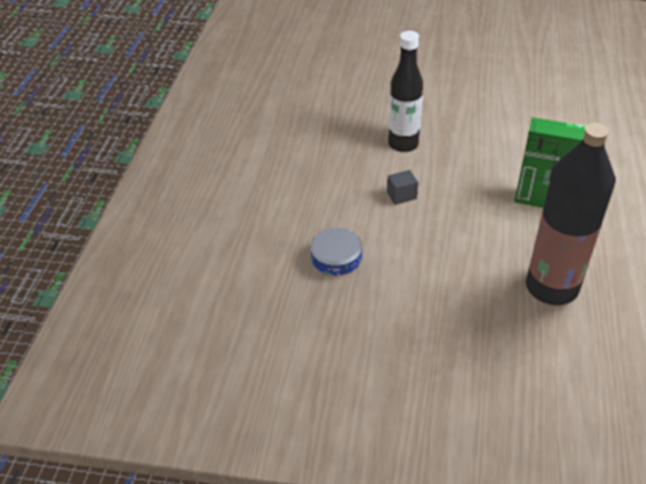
[INFO] deeper of the bottle at pixel column 572, row 220 and the block at pixel column 402, row 187: block
[INFO] nearer to lens (the box at pixel column 543, row 157 / pixel column 591, row 179): pixel column 591, row 179
[INFO] dist pixel column 561, row 259 to the box at pixel column 543, row 157 (metres): 0.2
